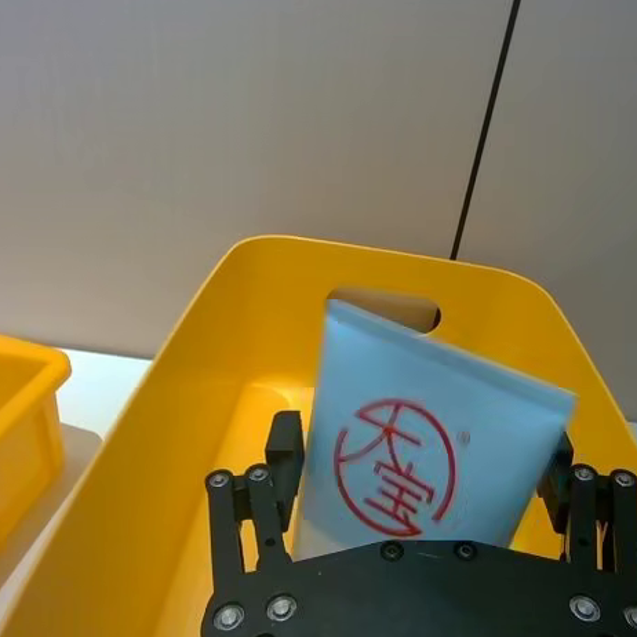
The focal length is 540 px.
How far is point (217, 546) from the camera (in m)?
0.13
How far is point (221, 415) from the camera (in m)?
0.33
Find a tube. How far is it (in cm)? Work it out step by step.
Location: (426, 429)
Edge pixels: (310, 426), (550, 457)
Apparent span = √((550 − 310)² + (457 − 426)²) = 242 px
Actual span ≈ 6.8 cm
Distance = focal length × actual span / apparent span = 540 × 6.8 / 242 = 15.2 cm
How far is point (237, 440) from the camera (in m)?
0.35
